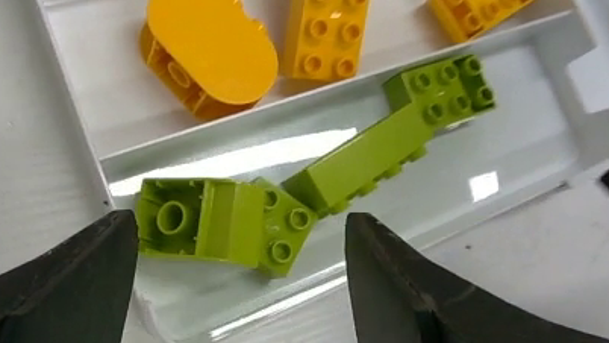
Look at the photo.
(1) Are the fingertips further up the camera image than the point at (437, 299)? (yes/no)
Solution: Yes
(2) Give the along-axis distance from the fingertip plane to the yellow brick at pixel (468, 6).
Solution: 17.5 cm
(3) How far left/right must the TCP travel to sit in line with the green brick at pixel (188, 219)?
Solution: 2.6 cm left
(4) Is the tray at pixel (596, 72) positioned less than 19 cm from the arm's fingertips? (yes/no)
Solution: No
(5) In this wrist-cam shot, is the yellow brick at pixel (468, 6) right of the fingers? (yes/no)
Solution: Yes
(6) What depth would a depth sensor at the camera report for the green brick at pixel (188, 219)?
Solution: 23.0 cm
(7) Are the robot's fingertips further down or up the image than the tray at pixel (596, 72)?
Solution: Down
